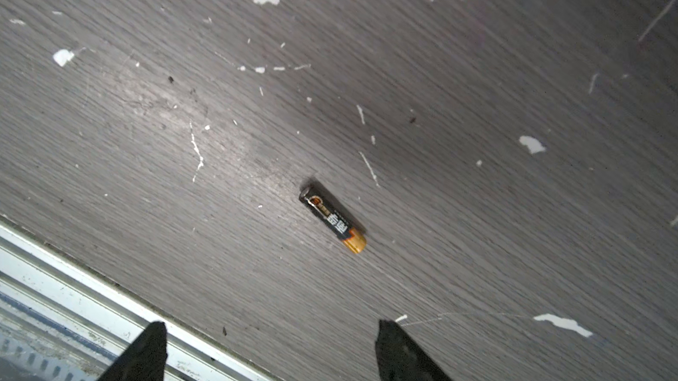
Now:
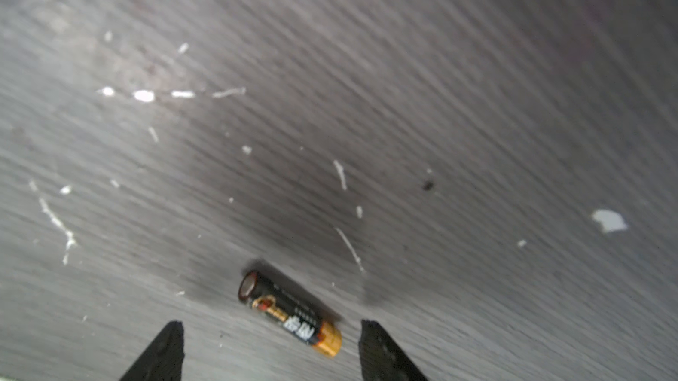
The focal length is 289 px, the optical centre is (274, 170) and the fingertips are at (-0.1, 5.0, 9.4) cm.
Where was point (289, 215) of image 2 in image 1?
[331, 143]
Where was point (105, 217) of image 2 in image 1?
[224, 145]
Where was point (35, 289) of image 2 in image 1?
[169, 203]
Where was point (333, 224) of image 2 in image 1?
[358, 149]
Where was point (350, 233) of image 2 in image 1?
[368, 156]
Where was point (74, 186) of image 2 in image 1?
[213, 125]
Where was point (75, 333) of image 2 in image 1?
[184, 244]
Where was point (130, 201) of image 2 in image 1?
[241, 134]
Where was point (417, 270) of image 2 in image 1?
[414, 186]
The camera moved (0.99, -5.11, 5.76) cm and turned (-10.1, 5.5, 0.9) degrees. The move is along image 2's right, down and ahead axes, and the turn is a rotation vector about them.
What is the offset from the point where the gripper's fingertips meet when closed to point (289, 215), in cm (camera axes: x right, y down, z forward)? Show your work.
Match in image 1: (331, 143)
Lens distortion: small
Without the rotation = (331, 143) rotated by (10.1, -5.5, -0.9) degrees = (303, 90)
Disparity in y = 90 - 215 = -125 px
Pixels from centre = 90 - 170 = -80 px
Depth = (focal length * move down - pixels from centre * move ahead) / disparity = (289 * (-5.11) - (-80) * 5.76) / (-125) = (-1476.79 - (-460.8)) / (-125) = -1015.99 / (-125) = 8.1 cm
Right of the camera = (x - centre x) * depth / focal length = (289 - 274) * 8.1 / 289 = 0.4 cm
Down from the camera = (y - centre y) * depth / focal length = (215 - 170) * 8.1 / 289 = 1.3 cm
Offset = (right, down, depth) - fingertips = (0.4, 1.3, 8.1) - (-0.1, 5.0, 9.4) = (0.5, -3.7, -1.3) cm
Is that point where the fingertips would close? no
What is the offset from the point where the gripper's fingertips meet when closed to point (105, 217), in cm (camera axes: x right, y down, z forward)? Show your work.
Match in image 1: (224, 145)
Lens distortion: small
Without the rotation = (224, 145) rotated by (10.1, -5.5, -0.9) degrees = (192, 92)
Disparity in y = 92 - 217 = -125 px
Pixels from centre = 92 - 170 = -78 px
Depth = (focal length * move down - pixels from centre * move ahead) / disparity = (289 * (-5.11) - (-78) * 5.76) / (-125) = (-1476.79 - (-449.28)) / (-125) = -1027.51 / (-125) = 8.2 cm
Right of the camera = (x - centre x) * depth / focal length = (105 - 274) * 8.2 / 289 = -4.8 cm
Down from the camera = (y - centre y) * depth / focal length = (217 - 170) * 8.2 / 289 = 1.3 cm
Offset = (right, down, depth) - fingertips = (-4.8, 1.3, 8.2) - (-0.1, 5.0, 9.4) = (-4.7, -3.7, -1.2) cm
Is that point where the fingertips would close? no
